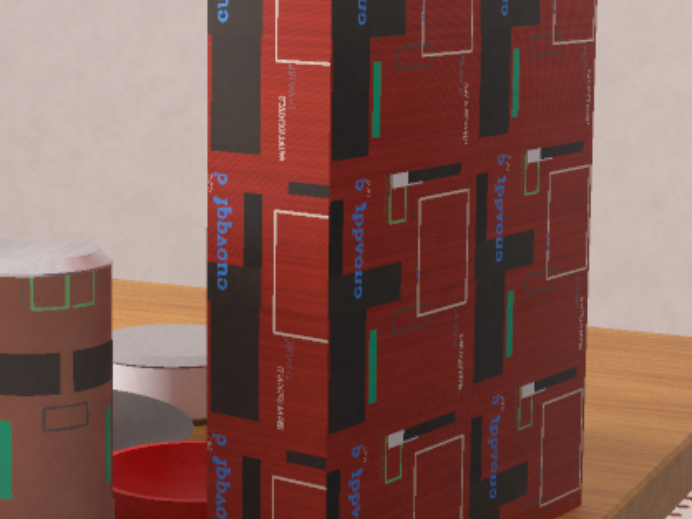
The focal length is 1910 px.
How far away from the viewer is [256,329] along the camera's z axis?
664mm

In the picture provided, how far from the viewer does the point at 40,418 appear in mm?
621

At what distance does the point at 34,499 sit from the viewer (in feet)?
2.050

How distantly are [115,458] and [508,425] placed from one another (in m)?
0.158

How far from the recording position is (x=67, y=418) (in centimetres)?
62.4

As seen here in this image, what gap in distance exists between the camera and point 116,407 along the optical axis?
908 millimetres

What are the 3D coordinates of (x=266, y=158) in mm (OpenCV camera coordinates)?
(-27, -35, 652)

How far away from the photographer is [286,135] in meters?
0.646

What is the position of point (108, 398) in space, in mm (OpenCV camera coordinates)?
(-80, 47, 641)

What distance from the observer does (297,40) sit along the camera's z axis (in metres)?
0.637

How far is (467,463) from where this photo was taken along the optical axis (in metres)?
0.732

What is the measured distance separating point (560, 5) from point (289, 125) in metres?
0.159

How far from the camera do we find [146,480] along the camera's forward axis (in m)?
0.782

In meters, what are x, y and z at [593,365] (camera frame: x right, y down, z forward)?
(0.137, 0.059, 1.073)
